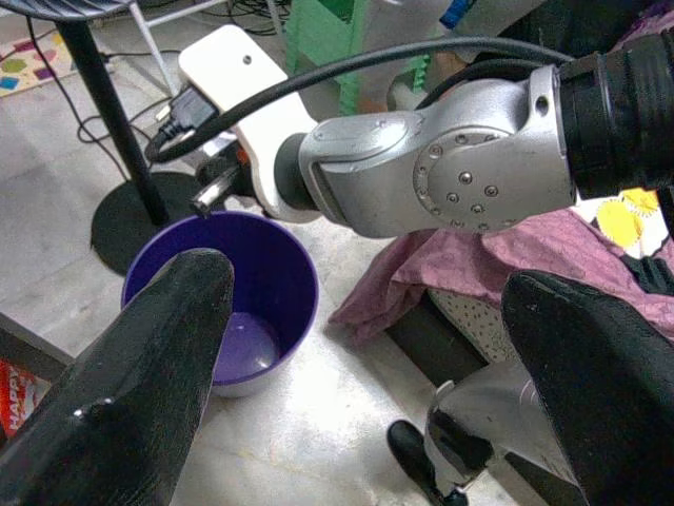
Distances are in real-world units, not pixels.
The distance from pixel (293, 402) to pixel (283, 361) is 258 mm.
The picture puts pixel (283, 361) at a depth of 600 mm.
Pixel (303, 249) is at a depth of 672 mm.
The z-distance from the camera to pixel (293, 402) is 820 mm.
